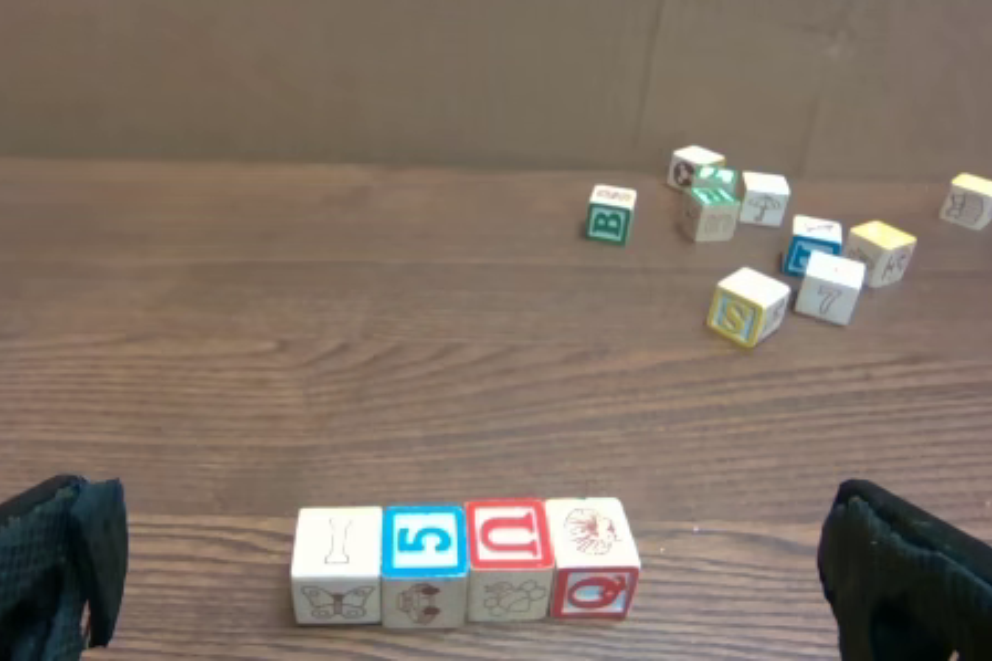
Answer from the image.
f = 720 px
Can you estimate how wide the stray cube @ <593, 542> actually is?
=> 1 in
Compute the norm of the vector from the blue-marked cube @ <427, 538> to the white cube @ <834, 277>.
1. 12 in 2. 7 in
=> 1
